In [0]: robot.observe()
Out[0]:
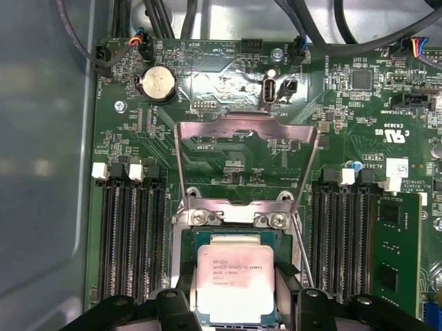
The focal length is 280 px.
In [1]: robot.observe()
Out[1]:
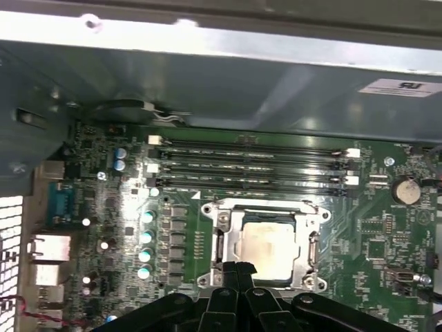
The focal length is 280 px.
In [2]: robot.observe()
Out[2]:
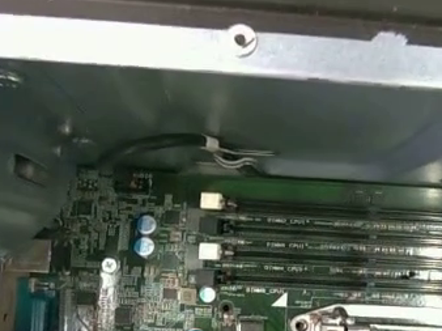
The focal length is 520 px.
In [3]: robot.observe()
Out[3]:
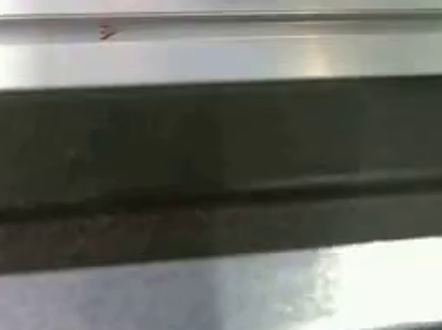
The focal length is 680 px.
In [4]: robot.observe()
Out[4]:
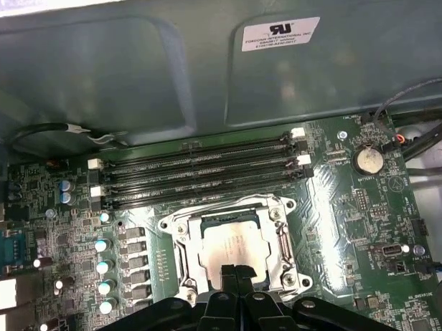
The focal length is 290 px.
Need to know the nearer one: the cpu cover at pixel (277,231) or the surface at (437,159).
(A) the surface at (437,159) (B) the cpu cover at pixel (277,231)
B
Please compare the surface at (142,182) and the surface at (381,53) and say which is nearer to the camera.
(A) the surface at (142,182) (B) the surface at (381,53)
B
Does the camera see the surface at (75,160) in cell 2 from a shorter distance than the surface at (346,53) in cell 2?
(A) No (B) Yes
A
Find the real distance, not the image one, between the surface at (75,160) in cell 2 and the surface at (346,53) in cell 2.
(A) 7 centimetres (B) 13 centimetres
B
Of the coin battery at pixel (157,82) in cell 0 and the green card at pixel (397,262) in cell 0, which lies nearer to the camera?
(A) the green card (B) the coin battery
A
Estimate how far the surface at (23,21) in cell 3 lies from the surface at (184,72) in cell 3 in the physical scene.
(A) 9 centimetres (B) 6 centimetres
B
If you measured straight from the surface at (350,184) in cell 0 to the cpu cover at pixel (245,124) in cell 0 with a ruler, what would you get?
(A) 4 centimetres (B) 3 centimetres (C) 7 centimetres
C
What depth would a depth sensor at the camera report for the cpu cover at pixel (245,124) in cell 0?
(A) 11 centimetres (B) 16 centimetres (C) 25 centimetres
B
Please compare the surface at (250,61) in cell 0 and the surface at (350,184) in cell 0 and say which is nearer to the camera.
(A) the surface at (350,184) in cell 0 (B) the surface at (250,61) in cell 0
A
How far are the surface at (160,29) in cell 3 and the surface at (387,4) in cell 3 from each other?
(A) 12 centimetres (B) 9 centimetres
B
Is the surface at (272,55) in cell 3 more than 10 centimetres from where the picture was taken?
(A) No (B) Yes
B
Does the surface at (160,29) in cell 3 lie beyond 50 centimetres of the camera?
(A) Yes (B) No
B
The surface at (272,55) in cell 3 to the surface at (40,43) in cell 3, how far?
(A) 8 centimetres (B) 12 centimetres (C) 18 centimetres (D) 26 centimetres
A
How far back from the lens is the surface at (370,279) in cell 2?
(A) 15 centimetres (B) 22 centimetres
B
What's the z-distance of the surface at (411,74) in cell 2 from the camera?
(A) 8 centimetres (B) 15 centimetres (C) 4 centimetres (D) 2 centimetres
A
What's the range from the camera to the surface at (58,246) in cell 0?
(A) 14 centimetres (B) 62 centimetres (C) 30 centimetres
A
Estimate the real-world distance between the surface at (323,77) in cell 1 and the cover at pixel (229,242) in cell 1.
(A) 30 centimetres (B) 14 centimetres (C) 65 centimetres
B
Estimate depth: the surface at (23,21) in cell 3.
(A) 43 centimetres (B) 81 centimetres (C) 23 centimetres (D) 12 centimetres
C
